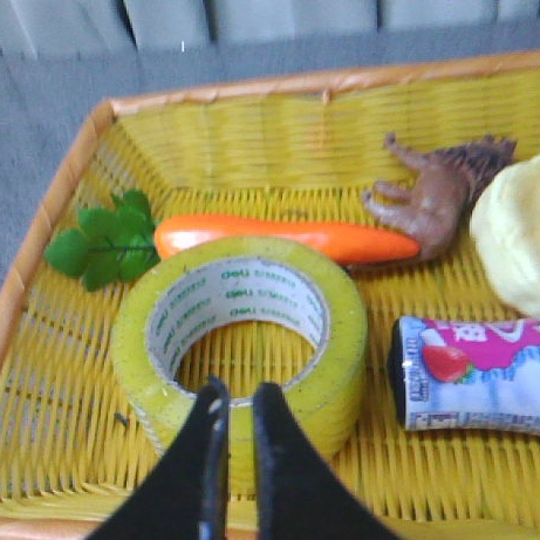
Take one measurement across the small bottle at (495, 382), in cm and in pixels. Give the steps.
Real size ~ 4.2 cm
Endpoints: (495, 429), (496, 323)
Size in pixels = sqrt((496 - 495)**2 + (429 - 323)**2) = 106 px
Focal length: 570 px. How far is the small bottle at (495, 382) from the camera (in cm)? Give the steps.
Distance = focal length * real size / size in pixels = 570 * 4.2 / 106 = 22.6 cm
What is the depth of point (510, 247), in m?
0.27
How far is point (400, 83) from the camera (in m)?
0.35
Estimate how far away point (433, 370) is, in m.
0.23
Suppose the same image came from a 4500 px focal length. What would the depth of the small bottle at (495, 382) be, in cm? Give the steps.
Distance = focal length * real size / size in pixels = 4500 * 4.2 / 106 = 178.3 cm
